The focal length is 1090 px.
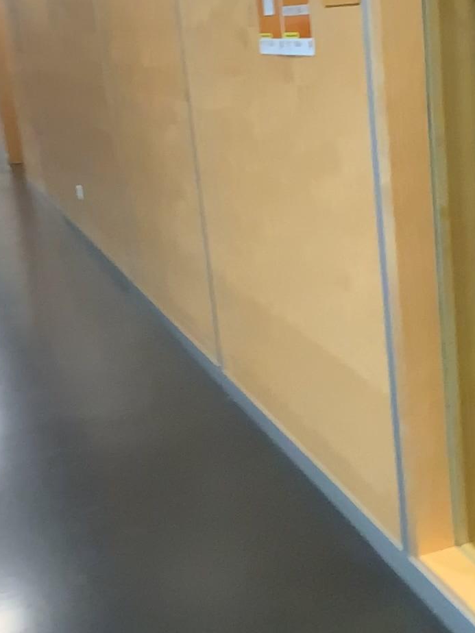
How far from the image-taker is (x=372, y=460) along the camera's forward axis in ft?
8.91

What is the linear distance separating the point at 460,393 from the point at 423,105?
2.14ft

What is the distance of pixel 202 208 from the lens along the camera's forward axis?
3838 millimetres

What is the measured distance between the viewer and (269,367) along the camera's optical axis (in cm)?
343

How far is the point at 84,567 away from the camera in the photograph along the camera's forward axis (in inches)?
113

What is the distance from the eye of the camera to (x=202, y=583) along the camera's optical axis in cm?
274

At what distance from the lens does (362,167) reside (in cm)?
243

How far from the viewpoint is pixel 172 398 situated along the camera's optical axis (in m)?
4.05

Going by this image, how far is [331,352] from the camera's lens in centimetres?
286

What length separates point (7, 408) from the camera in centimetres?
411

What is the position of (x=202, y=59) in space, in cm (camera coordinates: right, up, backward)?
(-11, 83, -353)

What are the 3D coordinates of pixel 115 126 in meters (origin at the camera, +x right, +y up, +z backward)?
(-0.55, 0.86, -4.98)

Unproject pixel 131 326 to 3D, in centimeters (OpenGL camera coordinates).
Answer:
(-48, -4, -494)
